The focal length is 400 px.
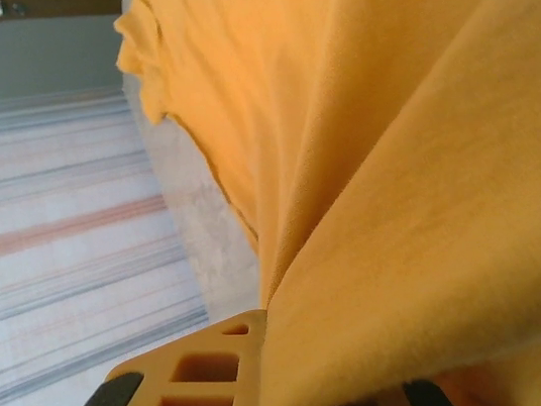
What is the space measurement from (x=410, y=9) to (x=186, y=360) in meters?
0.150

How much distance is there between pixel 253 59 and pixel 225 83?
0.063 meters

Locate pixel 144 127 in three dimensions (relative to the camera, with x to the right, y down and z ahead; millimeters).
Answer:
(-221, -133, 693)

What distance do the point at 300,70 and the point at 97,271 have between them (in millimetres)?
569

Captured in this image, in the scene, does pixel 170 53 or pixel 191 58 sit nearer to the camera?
pixel 191 58

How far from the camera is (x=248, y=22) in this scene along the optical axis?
0.921 feet

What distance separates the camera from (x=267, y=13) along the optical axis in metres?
0.258

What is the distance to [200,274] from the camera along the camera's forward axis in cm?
60.6

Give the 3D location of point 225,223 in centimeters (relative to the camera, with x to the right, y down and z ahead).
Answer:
(-5.0, 2.3, 44.6)

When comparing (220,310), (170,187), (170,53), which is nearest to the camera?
(170,53)

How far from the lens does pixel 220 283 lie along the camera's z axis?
52.5 centimetres

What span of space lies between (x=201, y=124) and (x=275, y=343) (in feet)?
1.208

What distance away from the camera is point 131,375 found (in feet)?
0.214

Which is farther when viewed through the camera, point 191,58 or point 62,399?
point 62,399

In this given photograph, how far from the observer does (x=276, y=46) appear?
0.257 m

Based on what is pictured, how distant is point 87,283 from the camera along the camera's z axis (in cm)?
66.3

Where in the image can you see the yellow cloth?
(402, 146)

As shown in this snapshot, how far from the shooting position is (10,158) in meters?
0.708
